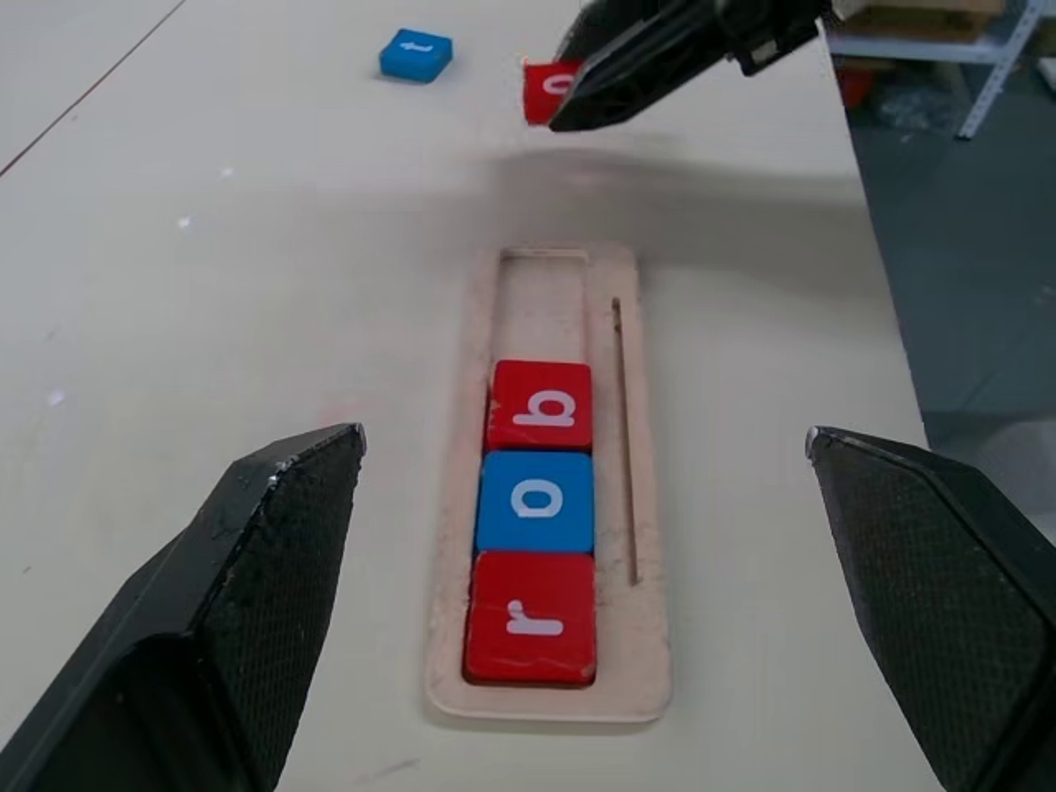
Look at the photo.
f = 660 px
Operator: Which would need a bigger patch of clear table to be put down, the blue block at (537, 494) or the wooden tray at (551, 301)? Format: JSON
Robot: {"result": "the wooden tray"}
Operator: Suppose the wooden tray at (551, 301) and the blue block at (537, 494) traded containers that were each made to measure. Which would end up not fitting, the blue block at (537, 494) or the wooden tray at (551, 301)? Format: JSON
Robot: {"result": "the wooden tray"}
